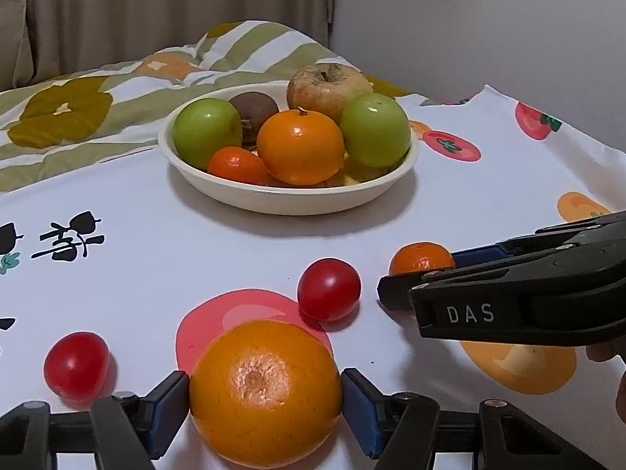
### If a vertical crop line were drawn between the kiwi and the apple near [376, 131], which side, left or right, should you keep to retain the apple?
right

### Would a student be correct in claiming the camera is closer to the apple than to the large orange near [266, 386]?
no

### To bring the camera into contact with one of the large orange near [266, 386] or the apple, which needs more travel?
the apple

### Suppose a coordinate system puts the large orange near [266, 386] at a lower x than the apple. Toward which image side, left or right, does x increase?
right

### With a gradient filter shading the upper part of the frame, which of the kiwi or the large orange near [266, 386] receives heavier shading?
the kiwi

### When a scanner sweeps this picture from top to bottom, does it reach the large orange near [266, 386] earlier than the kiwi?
no

